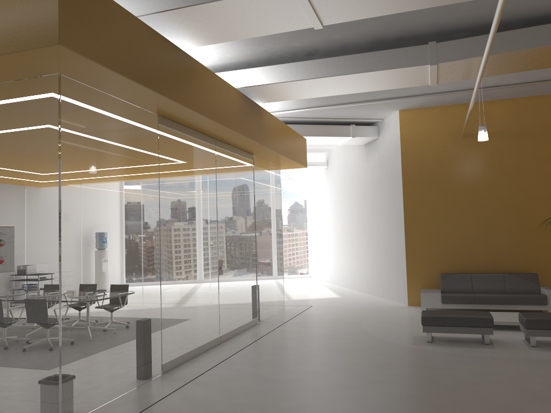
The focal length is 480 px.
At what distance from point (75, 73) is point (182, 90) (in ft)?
4.74

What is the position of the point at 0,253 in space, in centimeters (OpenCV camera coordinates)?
(-267, 45, 464)

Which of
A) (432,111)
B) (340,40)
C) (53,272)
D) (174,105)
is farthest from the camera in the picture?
(432,111)

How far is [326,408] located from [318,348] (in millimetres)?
2437

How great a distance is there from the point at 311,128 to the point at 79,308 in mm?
8269

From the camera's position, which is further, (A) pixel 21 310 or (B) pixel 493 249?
(B) pixel 493 249

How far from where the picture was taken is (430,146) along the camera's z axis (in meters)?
10.8

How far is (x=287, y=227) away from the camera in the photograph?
18.6 meters

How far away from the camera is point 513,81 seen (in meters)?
9.16

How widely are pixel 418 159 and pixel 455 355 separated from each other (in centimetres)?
550

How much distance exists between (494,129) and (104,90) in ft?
27.9

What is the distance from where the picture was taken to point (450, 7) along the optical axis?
603 centimetres

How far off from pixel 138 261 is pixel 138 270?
0.35 feet

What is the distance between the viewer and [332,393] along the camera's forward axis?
505 centimetres

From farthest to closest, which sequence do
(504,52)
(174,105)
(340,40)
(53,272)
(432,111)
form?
(432,111), (340,40), (504,52), (174,105), (53,272)

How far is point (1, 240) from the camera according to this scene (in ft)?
15.2

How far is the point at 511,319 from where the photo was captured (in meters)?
8.08

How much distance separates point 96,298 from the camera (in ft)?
15.9

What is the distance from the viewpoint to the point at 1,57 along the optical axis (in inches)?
162

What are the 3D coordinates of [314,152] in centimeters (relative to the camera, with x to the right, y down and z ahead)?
(135, -186, 1654)

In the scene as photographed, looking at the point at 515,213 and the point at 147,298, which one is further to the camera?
the point at 515,213

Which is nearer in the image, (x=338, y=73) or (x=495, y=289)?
(x=338, y=73)

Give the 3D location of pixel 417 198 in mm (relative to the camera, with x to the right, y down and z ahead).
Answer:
(3226, -190, 10857)
